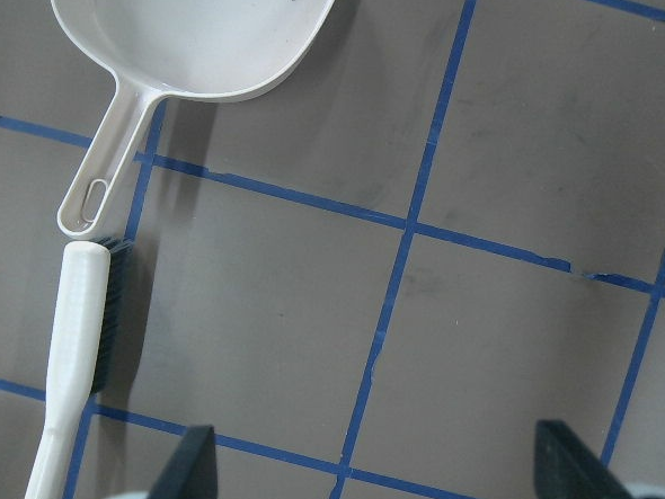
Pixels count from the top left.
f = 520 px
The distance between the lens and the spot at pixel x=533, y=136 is 18.8in.
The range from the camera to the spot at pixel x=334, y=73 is 18.6in.
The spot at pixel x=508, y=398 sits 19.4in from the camera.
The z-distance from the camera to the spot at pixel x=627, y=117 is 18.8in.
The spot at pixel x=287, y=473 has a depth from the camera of 19.5in.
